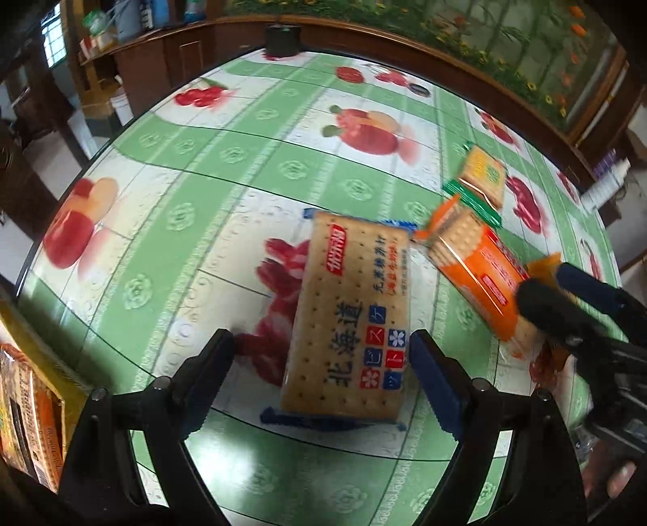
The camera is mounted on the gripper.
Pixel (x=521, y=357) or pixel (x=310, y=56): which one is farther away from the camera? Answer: pixel (x=310, y=56)
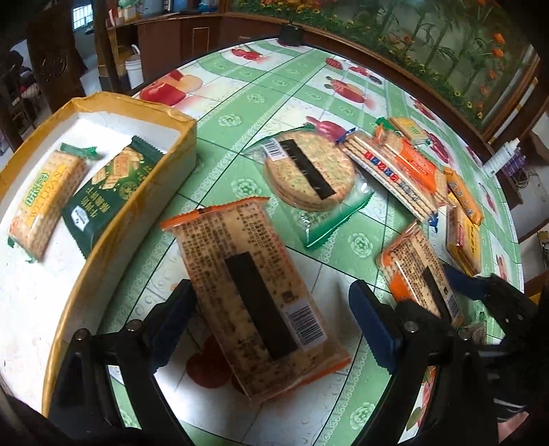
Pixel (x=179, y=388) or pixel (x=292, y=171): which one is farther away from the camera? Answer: pixel (x=292, y=171)
